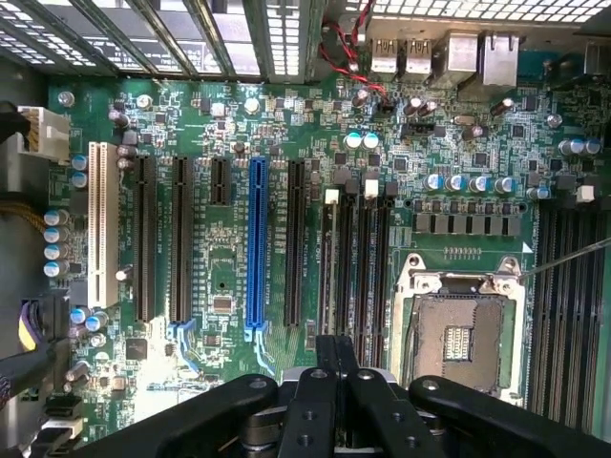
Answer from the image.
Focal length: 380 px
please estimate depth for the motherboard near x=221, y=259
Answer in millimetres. 210mm from the camera.
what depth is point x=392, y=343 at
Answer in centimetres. Looks like 21.3cm.
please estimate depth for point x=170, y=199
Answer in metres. Somewhere near 0.207m.
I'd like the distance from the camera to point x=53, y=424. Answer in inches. Roughly 8.0in.
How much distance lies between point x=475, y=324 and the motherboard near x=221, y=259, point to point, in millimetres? Roughly 150mm in a straight line.
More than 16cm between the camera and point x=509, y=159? yes
